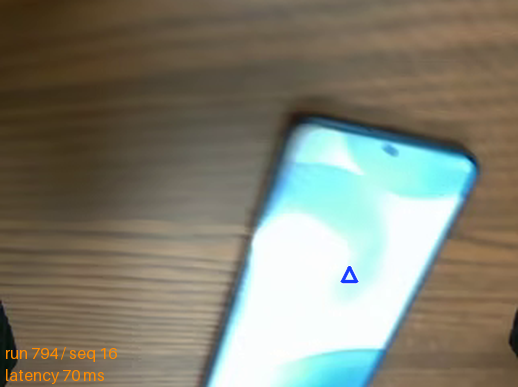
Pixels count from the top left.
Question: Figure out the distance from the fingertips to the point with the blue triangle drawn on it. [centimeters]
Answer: Looks like 12.7 centimetres.

